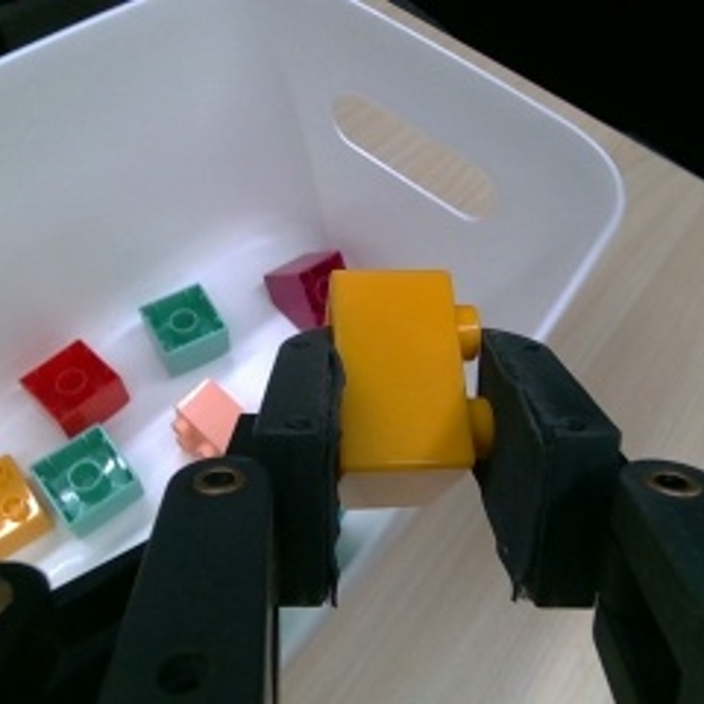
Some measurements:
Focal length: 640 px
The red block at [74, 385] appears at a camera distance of 27.9 cm.
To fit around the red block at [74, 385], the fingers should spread 3.0 cm.
